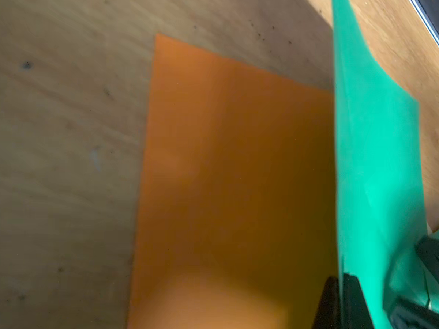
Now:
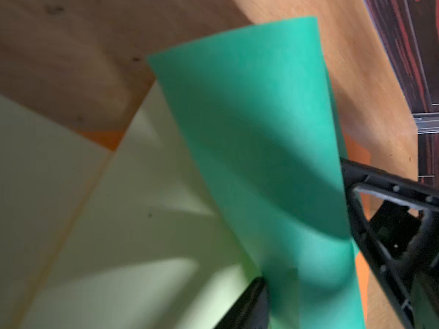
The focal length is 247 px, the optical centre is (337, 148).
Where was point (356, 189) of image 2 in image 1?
moved
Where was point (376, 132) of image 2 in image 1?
out of view
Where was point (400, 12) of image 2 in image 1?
out of view
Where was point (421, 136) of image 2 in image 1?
out of view
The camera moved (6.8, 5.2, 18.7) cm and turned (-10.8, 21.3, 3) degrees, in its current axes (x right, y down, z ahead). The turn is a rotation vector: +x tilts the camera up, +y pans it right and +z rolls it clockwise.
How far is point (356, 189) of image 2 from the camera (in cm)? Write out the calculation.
Same point in image 1: it moved, so can't triangulate
Depth by eye ≈ 11.9 cm
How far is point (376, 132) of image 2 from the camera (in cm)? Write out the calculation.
Same point in image 1: out of view, so can't triangulate
Depth by eye ≈ 31.5 cm
